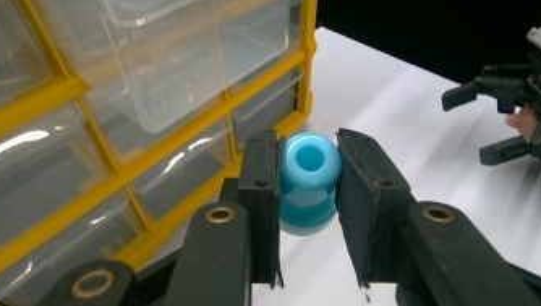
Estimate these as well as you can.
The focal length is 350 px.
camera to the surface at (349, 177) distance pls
0.087 m
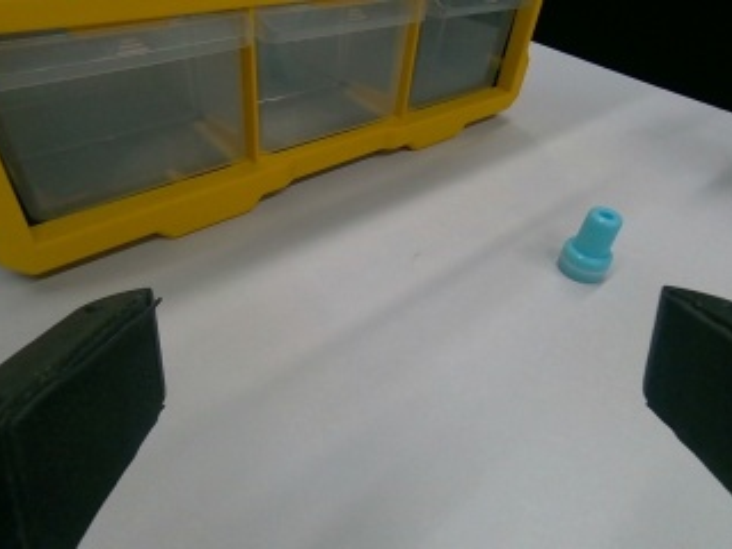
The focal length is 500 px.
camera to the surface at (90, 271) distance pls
0.240 m
